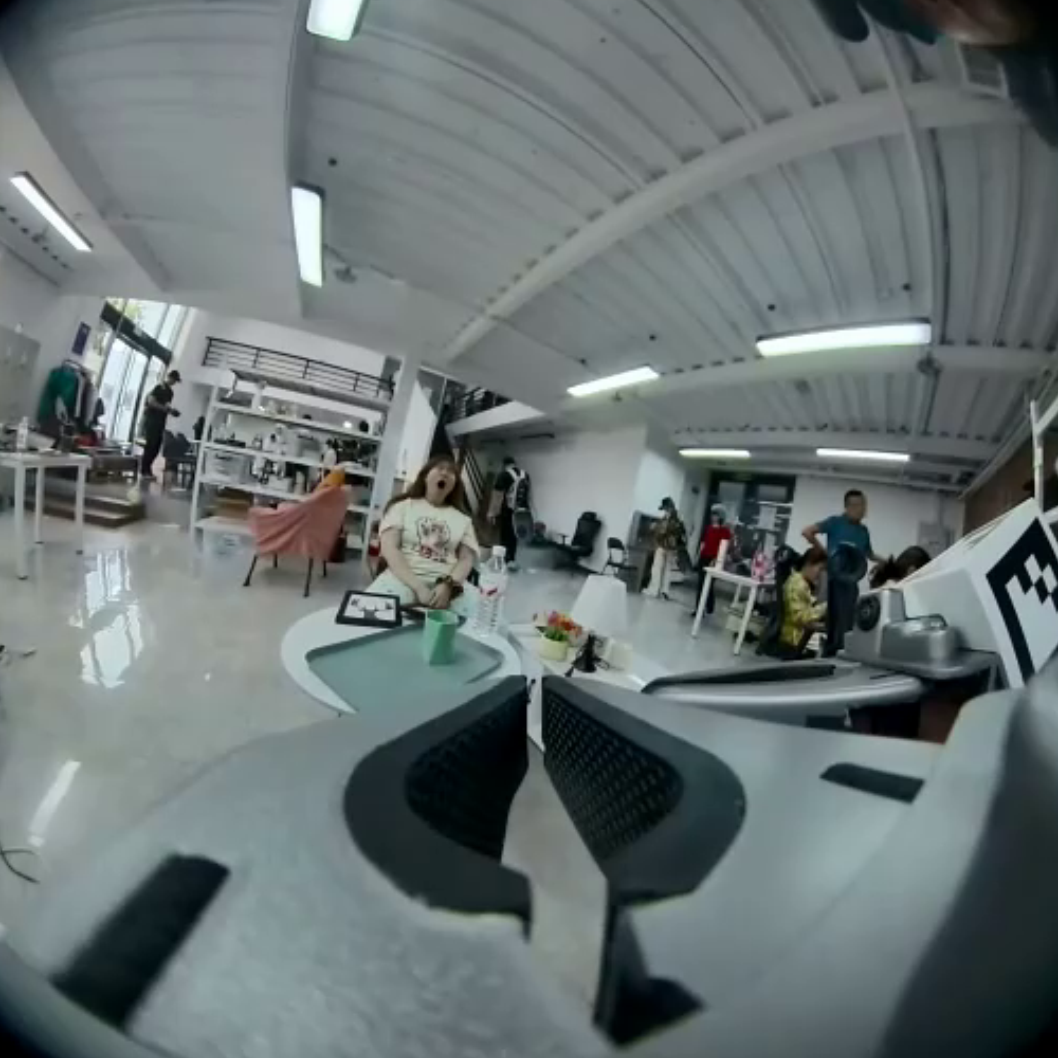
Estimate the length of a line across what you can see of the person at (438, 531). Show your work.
True size ≈ 42.4 cm
Edges: (382, 525), (474, 535)
Size in pixels = √((474 − 382)² + (535 − 525)²) = 93 px
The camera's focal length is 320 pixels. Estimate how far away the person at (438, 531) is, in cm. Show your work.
Distance = focal length × true size ÷ size in pixels = 320 × 42.4 ÷ 93 = 145.9 cm
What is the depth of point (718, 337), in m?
2.41
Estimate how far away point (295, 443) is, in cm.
285.5
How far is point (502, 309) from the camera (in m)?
2.58
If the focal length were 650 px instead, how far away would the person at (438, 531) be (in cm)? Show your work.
Distance = focal length × true size ÷ size in pixels = 650 × 42.4 ÷ 93 = 296.3 cm
